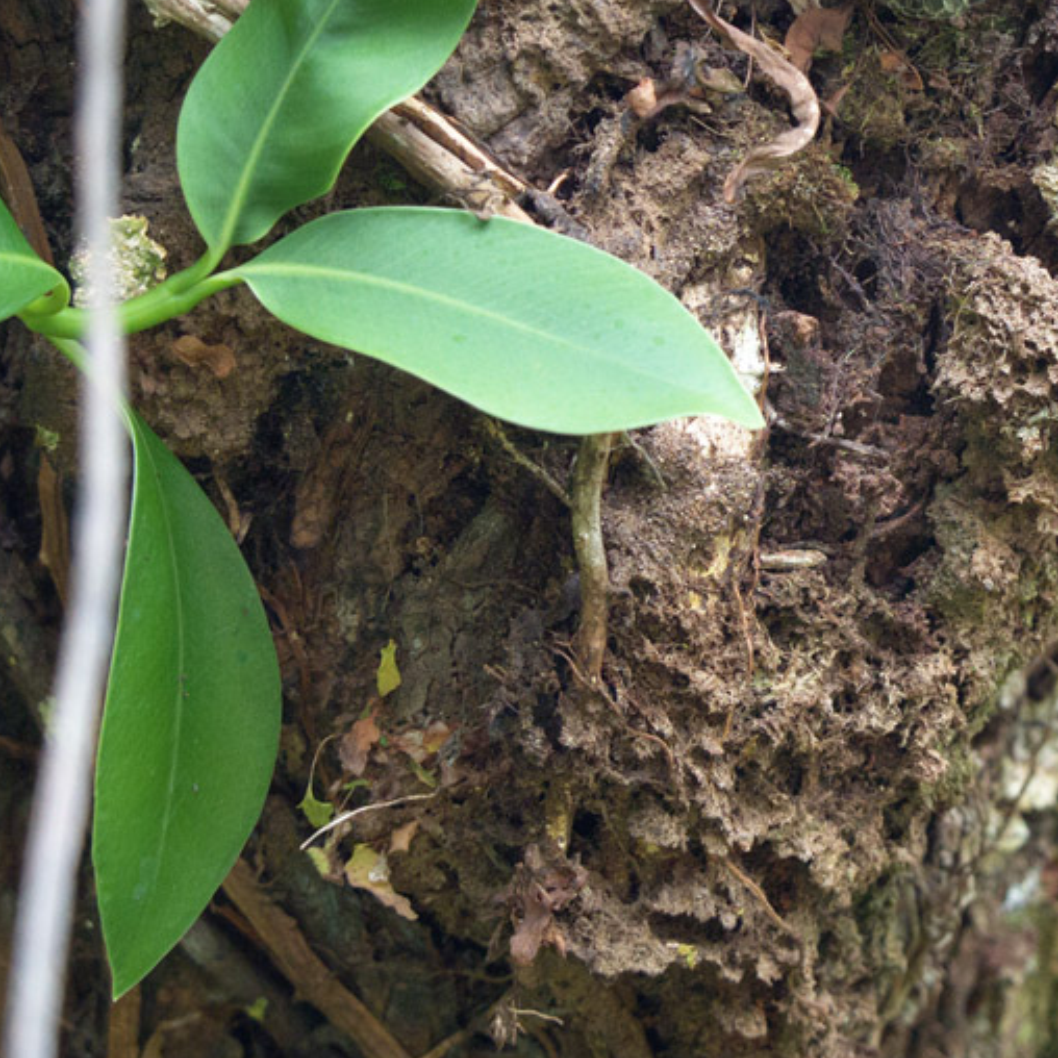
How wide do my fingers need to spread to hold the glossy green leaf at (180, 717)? 29 millimetres
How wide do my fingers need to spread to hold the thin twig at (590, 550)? 5 millimetres
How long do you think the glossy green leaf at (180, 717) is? 93 millimetres
